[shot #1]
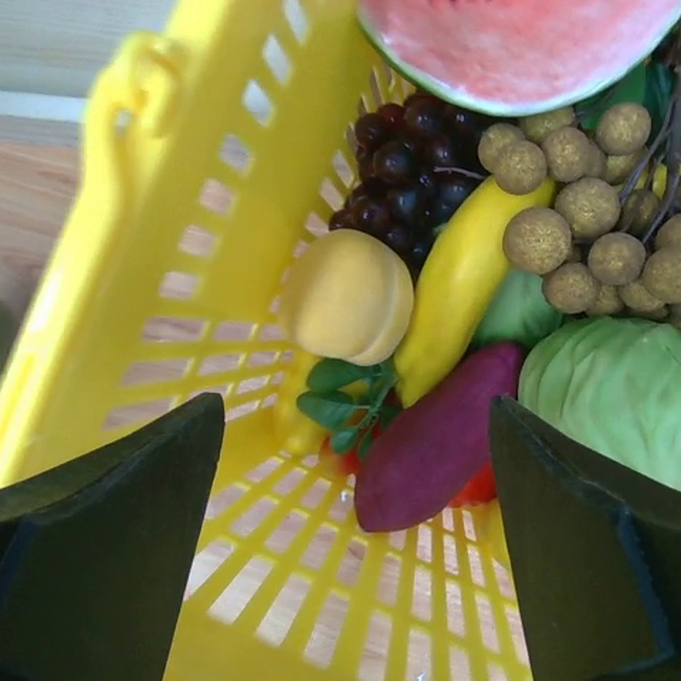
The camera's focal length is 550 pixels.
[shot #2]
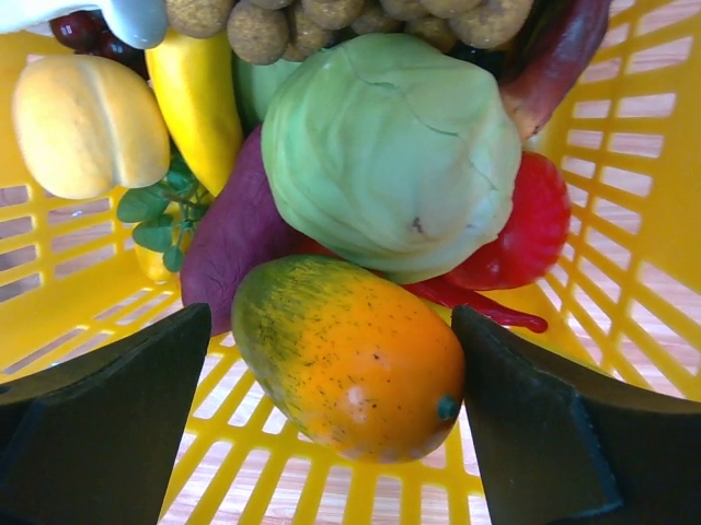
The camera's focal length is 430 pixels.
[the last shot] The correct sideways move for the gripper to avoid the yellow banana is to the right.
